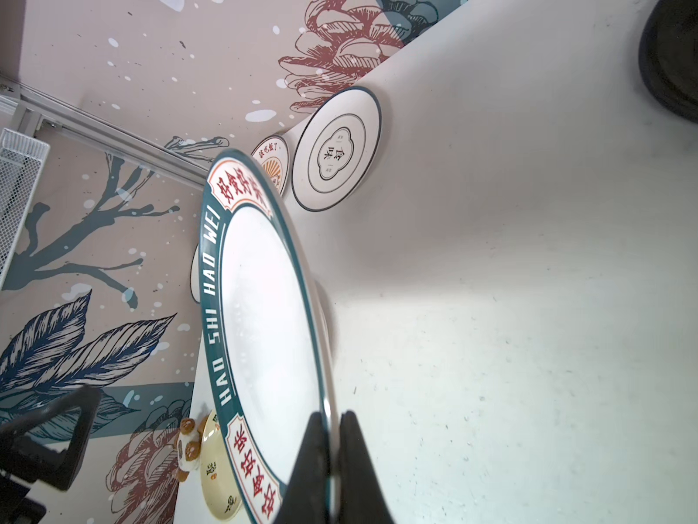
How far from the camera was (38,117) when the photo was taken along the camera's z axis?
491mm

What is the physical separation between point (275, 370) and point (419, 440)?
0.188m

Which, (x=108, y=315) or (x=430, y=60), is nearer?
(x=430, y=60)

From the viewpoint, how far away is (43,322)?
491mm

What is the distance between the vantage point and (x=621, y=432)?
0.201 meters

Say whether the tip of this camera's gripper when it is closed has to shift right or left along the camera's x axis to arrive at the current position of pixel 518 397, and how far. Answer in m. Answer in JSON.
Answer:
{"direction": "right", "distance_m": 0.138}

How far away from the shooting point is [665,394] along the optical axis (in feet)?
0.630

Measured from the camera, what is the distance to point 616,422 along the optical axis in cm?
20.3

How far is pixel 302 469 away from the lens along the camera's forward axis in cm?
7.0

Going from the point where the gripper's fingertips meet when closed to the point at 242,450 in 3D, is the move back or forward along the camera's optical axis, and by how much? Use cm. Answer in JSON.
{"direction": "forward", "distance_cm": 8.7}

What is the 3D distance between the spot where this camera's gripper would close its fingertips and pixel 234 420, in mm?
128

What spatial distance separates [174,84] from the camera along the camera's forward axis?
487mm

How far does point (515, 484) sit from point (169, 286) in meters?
0.692

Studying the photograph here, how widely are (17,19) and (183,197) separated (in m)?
0.365

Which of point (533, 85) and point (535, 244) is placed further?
point (533, 85)

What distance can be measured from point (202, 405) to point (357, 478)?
60.7cm

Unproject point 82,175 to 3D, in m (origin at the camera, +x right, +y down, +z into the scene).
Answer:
(-0.535, -0.162, 0.556)

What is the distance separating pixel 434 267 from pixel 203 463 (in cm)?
49.1

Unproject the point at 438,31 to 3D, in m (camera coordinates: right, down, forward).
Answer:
(0.111, -0.270, 0.369)

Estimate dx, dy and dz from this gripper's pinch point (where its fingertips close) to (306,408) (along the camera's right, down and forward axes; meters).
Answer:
(-0.014, 0.017, 0.047)

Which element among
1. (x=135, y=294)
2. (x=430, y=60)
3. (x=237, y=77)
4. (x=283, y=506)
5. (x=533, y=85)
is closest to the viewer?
(x=283, y=506)

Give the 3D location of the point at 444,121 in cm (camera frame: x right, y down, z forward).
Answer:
(10.6, -14.8, 33.5)

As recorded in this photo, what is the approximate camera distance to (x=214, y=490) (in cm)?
45.9

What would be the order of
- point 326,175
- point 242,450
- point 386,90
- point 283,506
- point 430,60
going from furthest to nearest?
point 326,175 > point 386,90 > point 430,60 > point 242,450 > point 283,506

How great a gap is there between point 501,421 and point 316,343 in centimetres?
23.3

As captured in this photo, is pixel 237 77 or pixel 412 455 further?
pixel 237 77

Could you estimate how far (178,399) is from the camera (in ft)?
2.084
